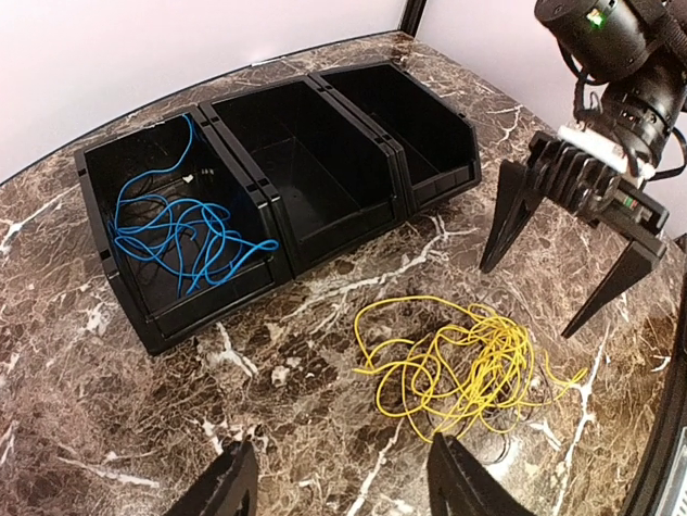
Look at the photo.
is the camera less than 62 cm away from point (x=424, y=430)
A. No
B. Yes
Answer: B. Yes
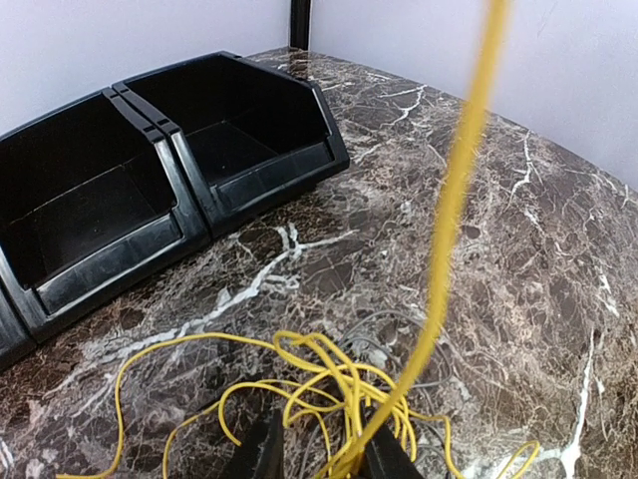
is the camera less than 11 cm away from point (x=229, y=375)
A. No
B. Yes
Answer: A. No
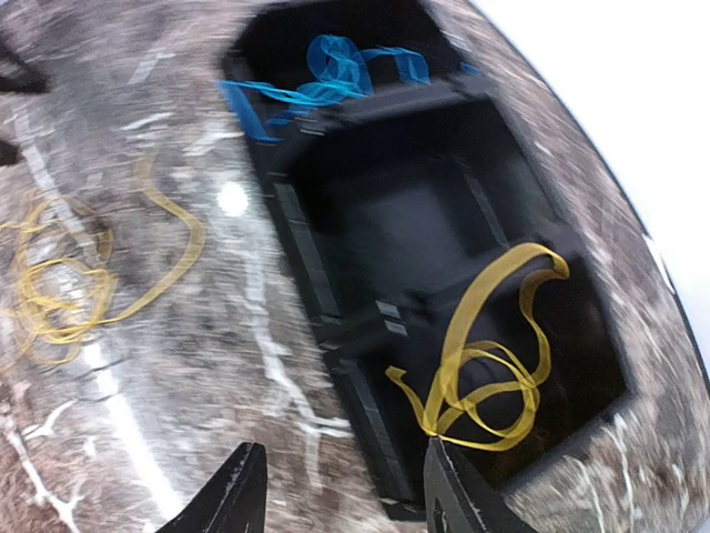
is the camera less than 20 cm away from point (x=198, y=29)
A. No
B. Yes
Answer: A. No
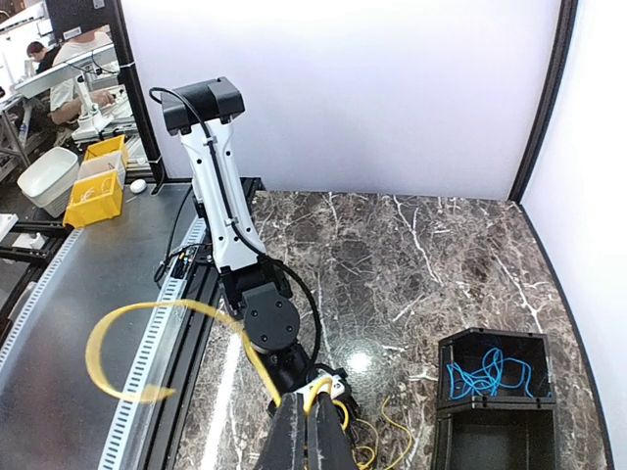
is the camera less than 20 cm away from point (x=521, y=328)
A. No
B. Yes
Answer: A. No
